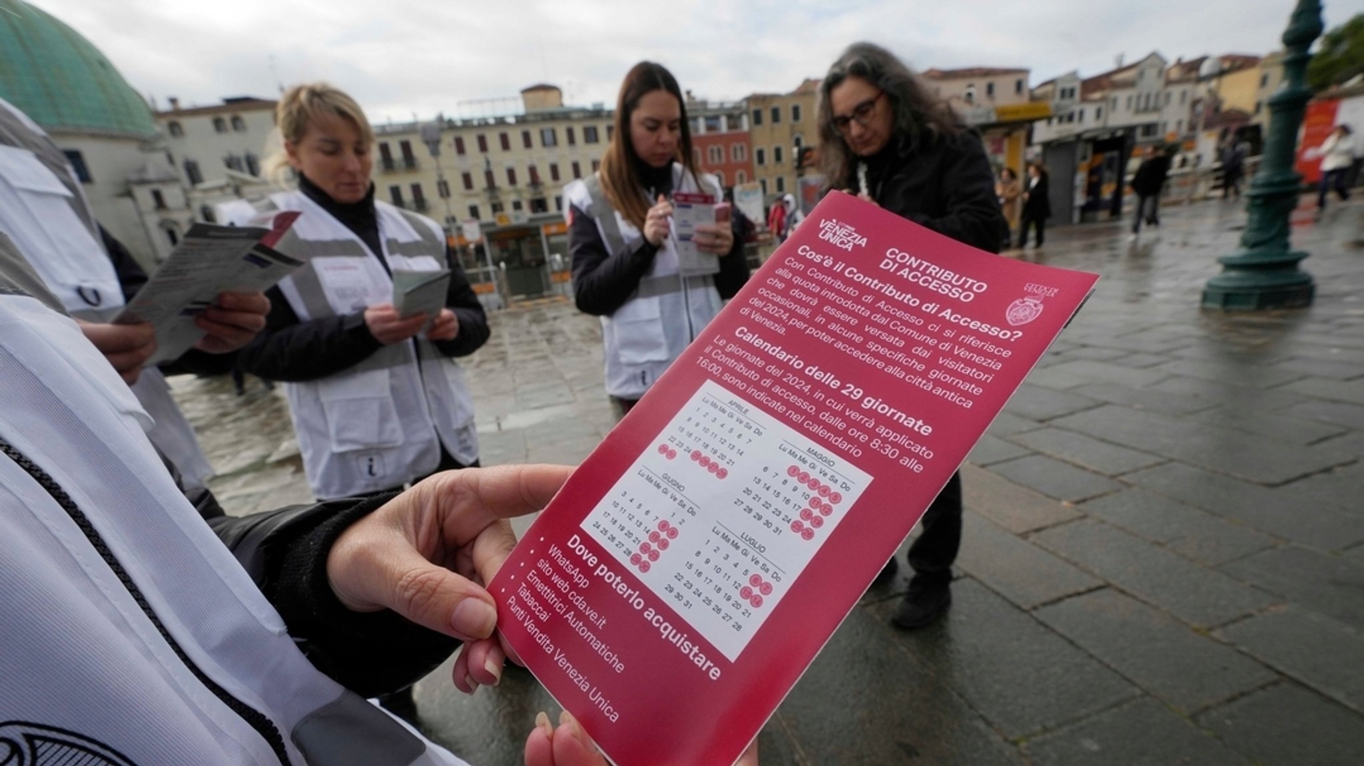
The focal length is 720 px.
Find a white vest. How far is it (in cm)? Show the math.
Location: (387, 383)
Endpoints: (320, 206), (395, 487)
Size in pixels = √((395 - 320)² + (487 - 206)²) = 291 px
Actual size ≈ 69.1 cm
Depth = focal length · actual size / size in pixels = 720 · 69.1 / 291 = 171.0 cm
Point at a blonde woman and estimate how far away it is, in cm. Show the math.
Location: (353, 321)
Endpoints: (317, 83), (399, 488)
Size in pixels = √((399 - 317)² + (488 - 83)²) = 413 px
Actual size ≈ 97.5 cm
Depth = focal length · actual size / size in pixels = 720 · 97.5 / 413 = 170.0 cm
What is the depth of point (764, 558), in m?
0.736
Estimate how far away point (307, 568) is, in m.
0.893
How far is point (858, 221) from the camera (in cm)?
85.7
